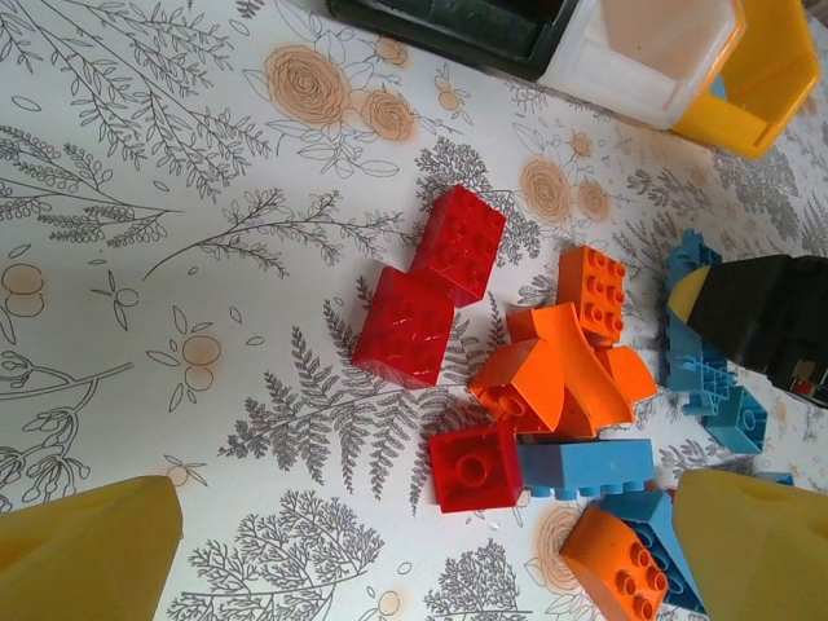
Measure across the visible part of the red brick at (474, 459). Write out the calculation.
True span ≈ 3.3 cm
Opposite edges: (469, 430), (483, 509)
Span in pixels = √((483 − 469)² + (509 − 430)²) = 80 px
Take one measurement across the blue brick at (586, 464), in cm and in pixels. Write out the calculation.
True span ≈ 2.5 cm
Opposite edges: (585, 441), (588, 495)
Span in pixels = √((588 − 585)² + (495 − 441)²) = 54 px
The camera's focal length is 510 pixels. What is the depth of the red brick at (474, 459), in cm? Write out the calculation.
Depth = focal length × true span / span in pixels = 510 × 3.3 / 80 = 21.0 cm
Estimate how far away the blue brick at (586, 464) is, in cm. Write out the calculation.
Depth = focal length × true span / span in pixels = 510 × 2.5 / 54 = 23.6 cm
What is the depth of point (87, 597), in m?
0.070
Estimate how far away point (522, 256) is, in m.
0.276
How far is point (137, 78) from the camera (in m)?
0.190
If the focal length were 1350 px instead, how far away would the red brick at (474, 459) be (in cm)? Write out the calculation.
Depth = focal length × true span / span in pixels = 1350 × 3.3 / 80 = 55.7 cm
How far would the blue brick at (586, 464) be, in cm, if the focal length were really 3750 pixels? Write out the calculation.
Depth = focal length × true span / span in pixels = 3750 × 2.5 / 54 = 173.6 cm
